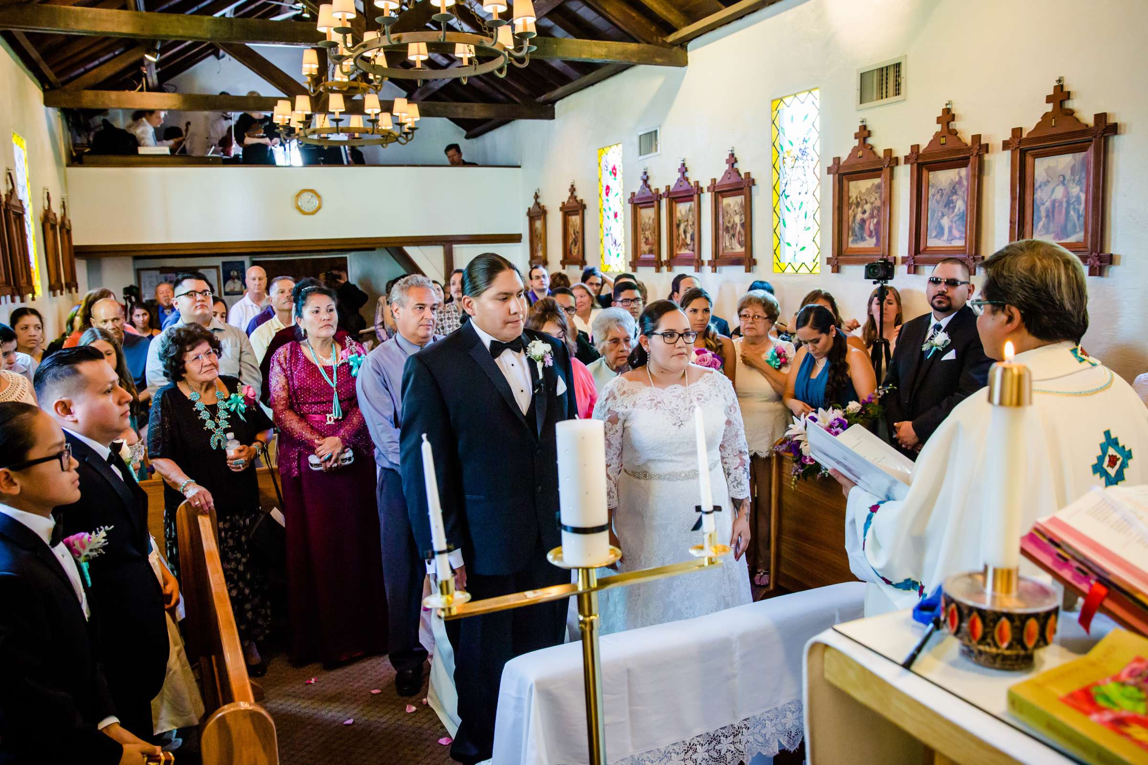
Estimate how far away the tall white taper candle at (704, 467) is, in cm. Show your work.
Opposite edges: (701, 408), (700, 531)
Actual size: about 17.3 cm
Size in the image = sqrt((701 - 700)^2 + (531 - 408)^2) = 123 px
Focal length: about 850 px
Distance from the camera = focal length * actual size / size in the image = 850 * 17.3 / 123 = 119.6 cm
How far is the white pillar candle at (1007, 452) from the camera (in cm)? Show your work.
Opposite edges: (1011, 360), (1003, 567)
Actual size: about 22.6 cm
Size in the image = sqrt((1011 - 1003)^2 + (567 - 360)^2) = 207 px
Distance from the camera = focal length * actual size / size in the image = 850 * 22.6 / 207 = 92.8 cm
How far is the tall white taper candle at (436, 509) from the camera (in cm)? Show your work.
Opposite edges: (422, 434), (447, 580)
Actual size: about 18.2 cm
Size in the image = sqrt((447 - 422)^2 + (580 - 434)^2) = 148 px
Distance from the camera = focal length * actual size / size in the image = 850 * 18.2 / 148 = 104.5 cm
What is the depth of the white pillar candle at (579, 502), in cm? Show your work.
Opposite edges: (579, 419), (587, 566)
Actual size: about 18.8 cm
Size in the image = sqrt((587 - 579)^2 + (566 - 419)^2) = 147 px
Distance from the camera = focal length * actual size / size in the image = 850 * 18.8 / 147 = 108.7 cm
